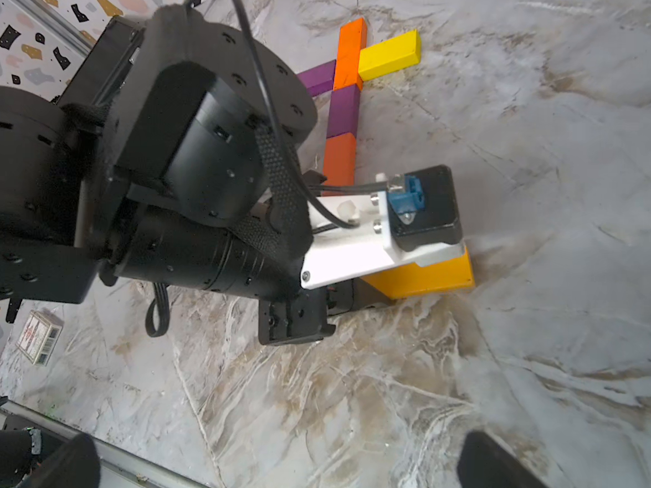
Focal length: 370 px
> Which direction and how far sideways to align the fingertips with the orange block at pixel column 353, row 31 in centimetres?
Right: 7.8 cm
> Need the left-right offset of the yellow block at pixel column 397, row 52 wrt the fingertips. Give it in centimetres.
Right: 11.3 cm
> Work out how far left or right the purple block at pixel column 345, row 96 is from the claw. Give it in centimetres.
Right: 6.5 cm
> Is the yellow block at pixel column 397, row 52 still farther away than 80 cm along the line the tool tip is pointing? Answer yes or no.
No
> If I want the jaws centered on the orange block at pixel column 353, row 31 vertically in the wrist view, how far up or down do I go in centimetres?
Up: 9.7 cm
> Forward gap along the tool axis between gripper tips and the orange block at pixel column 353, row 31 in centimetres?
Roughly 41.4 cm
